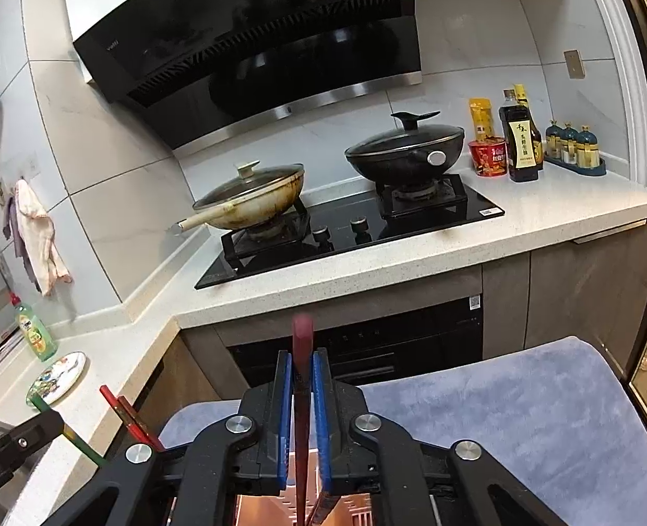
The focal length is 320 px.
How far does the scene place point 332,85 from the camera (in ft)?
2.953

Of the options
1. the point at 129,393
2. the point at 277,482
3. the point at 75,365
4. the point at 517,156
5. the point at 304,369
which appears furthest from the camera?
the point at 517,156

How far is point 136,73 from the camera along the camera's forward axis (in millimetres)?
663

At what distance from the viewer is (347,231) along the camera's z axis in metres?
0.796

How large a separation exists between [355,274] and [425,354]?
0.273 m

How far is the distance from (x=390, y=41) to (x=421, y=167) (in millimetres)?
439

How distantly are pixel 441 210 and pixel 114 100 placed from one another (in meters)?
0.952

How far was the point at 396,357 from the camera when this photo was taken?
27.81 inches

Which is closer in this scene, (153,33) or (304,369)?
(304,369)

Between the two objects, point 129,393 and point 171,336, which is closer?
point 129,393

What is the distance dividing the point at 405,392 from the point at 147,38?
95.7 cm

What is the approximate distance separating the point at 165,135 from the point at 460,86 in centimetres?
103.0

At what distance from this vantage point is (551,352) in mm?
350

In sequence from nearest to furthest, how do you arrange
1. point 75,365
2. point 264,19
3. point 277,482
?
1. point 277,482
2. point 75,365
3. point 264,19

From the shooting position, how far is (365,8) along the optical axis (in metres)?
0.663

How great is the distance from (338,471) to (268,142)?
3.700 ft

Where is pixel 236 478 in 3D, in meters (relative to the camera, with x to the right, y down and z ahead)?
(-0.019, 0.049, 0.060)

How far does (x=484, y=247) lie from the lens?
1.847 ft

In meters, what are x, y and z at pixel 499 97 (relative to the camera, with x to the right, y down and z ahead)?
(0.642, -0.603, 0.935)

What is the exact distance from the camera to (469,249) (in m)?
0.567

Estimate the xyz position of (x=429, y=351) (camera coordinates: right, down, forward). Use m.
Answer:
(0.245, 0.198, 0.693)

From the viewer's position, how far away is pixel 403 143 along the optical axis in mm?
683

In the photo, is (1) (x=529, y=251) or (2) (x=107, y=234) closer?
(1) (x=529, y=251)
